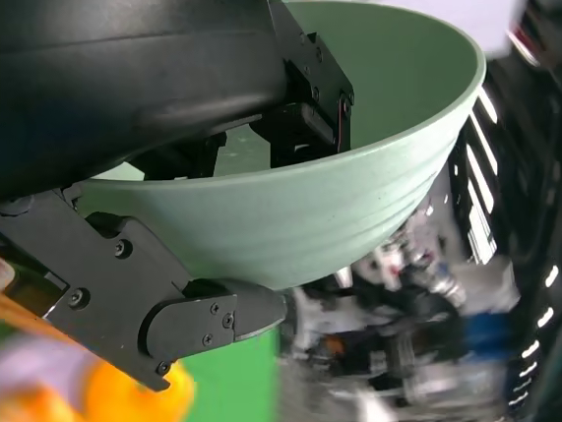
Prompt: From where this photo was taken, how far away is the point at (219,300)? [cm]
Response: 11.6 cm

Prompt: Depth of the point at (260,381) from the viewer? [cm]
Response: 79.3 cm

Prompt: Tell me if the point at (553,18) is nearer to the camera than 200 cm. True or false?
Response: False

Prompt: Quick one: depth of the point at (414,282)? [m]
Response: 3.322 m

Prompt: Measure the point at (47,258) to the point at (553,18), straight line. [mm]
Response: 4723 mm

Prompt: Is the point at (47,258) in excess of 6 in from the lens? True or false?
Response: False

